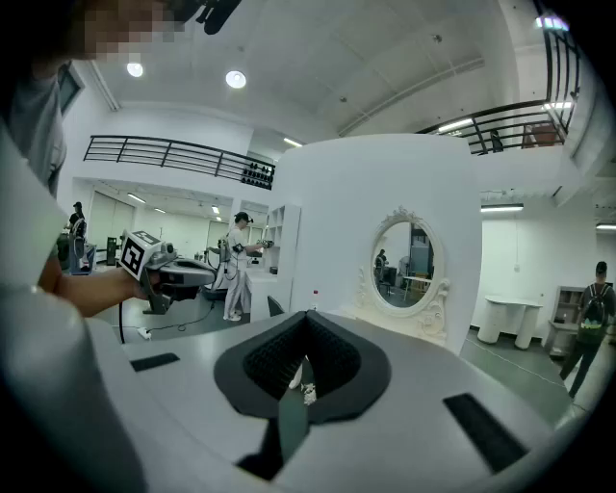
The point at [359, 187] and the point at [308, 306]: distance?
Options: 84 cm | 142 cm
142 cm
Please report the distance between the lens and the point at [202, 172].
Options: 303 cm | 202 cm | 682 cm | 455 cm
303 cm
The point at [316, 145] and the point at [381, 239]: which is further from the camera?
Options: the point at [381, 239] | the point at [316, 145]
the point at [316, 145]
